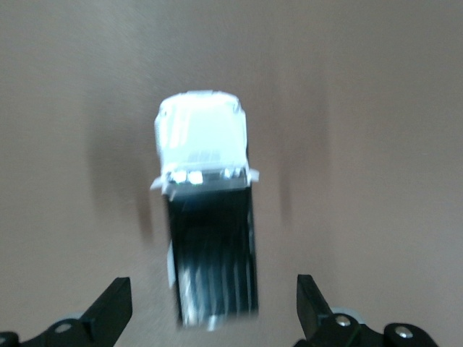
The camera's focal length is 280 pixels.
I need the offset from my fingertips to the jeep @ (205,210) along my own left/right, up/down and forward/back axes. Use inches. Round it. -> left: 0, up: 2, back: 1
